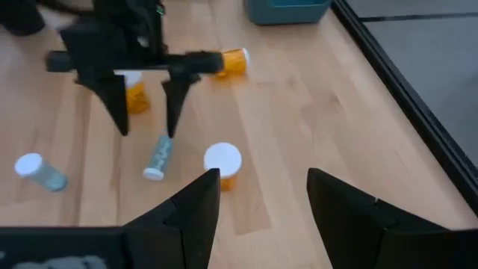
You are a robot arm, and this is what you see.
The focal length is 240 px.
How should I move, left or right, to get my gripper in line with the small pale blue bottle at (x=33, y=169)? Format: JSON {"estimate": "left"}
Is the round white cap at (x=222, y=158) within 4 cm of the gripper's line of approach? Format: JSON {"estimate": false}
Guess how far the round white cap at (x=222, y=158) is from the lens. (Unit: centimeters) Round it. Format: JSON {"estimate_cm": 29}
Depth of the small pale blue bottle at (x=33, y=169) from the viewer? (Unit: centimeters) Round it. Format: JSON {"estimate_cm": 26}
